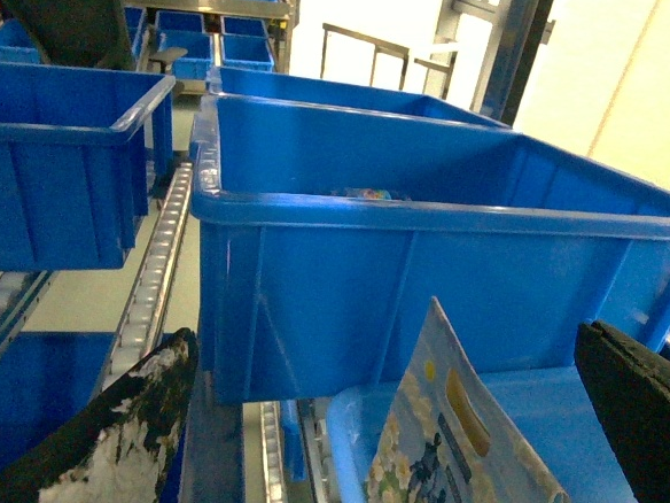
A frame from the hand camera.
You point straight at the flowered bag after moving 0.041 m to the right and 0.138 m down.
